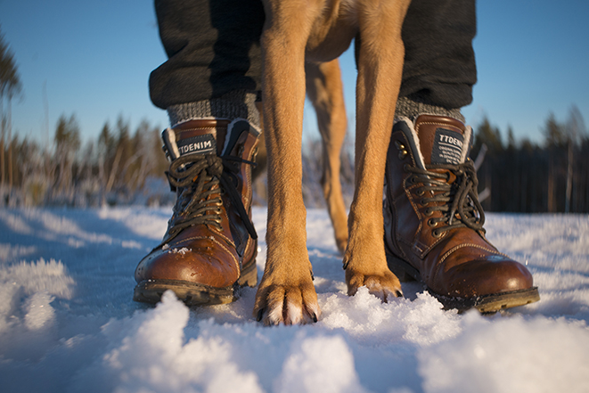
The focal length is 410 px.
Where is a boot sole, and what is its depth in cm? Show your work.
Pixel: (467, 303)
Edges: (388, 267), (536, 301)
Size in the image = √((536 − 388)² + (301 − 267)²) = 152 px
True size ≈ 12.7 cm
Distance from the camera = focal length × true size / size in the image = 410 × 12.7 / 152 = 34.3 cm
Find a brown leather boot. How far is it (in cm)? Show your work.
Pixel: (445, 220)
Edges: (400, 120), (484, 311)
Size in the image = √((484 − 400)² + (311 − 120)²) = 209 px
True size ≈ 21.8 cm
Distance from the camera = focal length × true size / size in the image = 410 × 21.8 / 209 = 42.8 cm
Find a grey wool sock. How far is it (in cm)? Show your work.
Pixel: (218, 109)
Edges: (167, 111), (255, 106)
Size in the image = √((255 − 167)² + (111 − 106)²) = 88 px
True size ≈ 10.4 cm
Distance from the camera = focal length × true size / size in the image = 410 × 10.4 / 88 = 48.5 cm
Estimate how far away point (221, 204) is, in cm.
43.0
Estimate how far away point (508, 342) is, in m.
0.226
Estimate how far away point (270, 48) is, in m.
0.394
